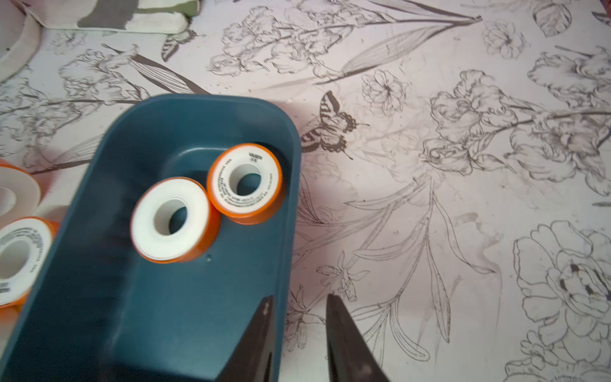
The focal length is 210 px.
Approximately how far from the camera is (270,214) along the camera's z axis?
202 mm

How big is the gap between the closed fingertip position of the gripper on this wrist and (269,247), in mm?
113

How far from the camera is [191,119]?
20.8 cm

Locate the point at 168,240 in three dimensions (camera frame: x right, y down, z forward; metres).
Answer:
(-0.112, 0.042, 0.183)

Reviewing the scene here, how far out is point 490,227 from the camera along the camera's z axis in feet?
0.664

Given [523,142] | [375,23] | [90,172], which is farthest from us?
[375,23]

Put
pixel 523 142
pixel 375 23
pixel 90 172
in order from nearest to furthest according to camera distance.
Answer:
pixel 90 172, pixel 523 142, pixel 375 23

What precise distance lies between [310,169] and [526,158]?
0.226 m

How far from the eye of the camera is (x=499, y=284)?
0.187 meters

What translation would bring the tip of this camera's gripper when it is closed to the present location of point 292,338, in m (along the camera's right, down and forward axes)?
(-0.007, 0.068, 0.085)

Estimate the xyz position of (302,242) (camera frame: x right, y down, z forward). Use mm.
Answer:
(2, 49, 206)

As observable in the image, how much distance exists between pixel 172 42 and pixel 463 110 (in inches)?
15.40

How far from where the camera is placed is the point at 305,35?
0.298 m

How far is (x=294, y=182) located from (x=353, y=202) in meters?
0.086

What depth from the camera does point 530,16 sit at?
28.8 centimetres

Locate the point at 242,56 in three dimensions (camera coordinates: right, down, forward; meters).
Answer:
(-0.079, -0.166, 0.291)

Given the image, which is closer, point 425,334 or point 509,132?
point 425,334

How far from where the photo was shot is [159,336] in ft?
0.602

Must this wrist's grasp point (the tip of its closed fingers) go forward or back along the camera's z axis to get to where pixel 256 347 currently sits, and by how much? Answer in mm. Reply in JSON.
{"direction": "back", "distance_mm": 28}

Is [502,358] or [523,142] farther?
[523,142]

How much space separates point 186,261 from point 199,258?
1.1 cm

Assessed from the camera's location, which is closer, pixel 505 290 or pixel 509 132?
pixel 505 290

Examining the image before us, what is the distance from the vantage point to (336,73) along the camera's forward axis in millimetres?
273

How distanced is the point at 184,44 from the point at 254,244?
0.935 feet

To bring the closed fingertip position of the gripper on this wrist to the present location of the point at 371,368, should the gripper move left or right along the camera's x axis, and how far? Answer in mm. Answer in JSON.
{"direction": "right", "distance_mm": 19}

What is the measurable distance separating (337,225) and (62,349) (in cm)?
22.3

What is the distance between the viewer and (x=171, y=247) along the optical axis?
18.0cm
